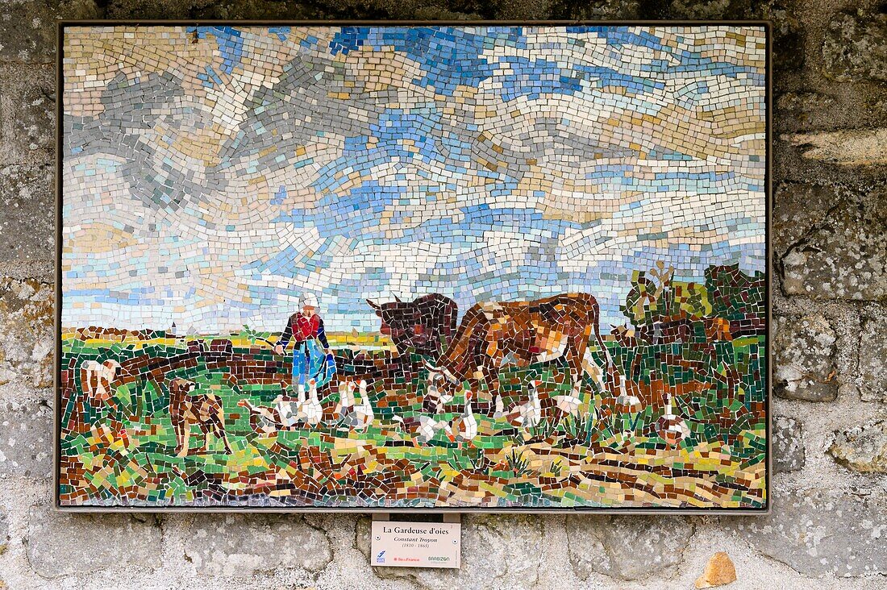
Prompt: The metal frame is less than 3m from camera, true? Return JSON.
Response: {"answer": true}

Prompt: Give the depth of point (x=159, y=365) relative to the camera. In meters, please. Return JSON.
Response: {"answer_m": 1.30}

Prompt: What is the depth value of point (x=752, y=176)? In meters, please. Return JSON.
Response: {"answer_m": 1.30}

Prompt: What is the true 3D distance from point (x=216, y=7) to the metal frame located at (x=468, y=25)? In meters, please. Return JSON.
Response: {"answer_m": 0.44}

Prompt: the depth at point (x=496, y=417)? In meters, please. Return JSON.
Response: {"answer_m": 1.30}

Prompt: How far from point (x=496, y=417) is point (x=159, y=365)? In meters, please. Return JSON.
Response: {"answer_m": 0.57}

Prompt: Give me the depth of point (x=216, y=7). In meters, please. Return JSON.
Response: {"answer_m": 1.35}

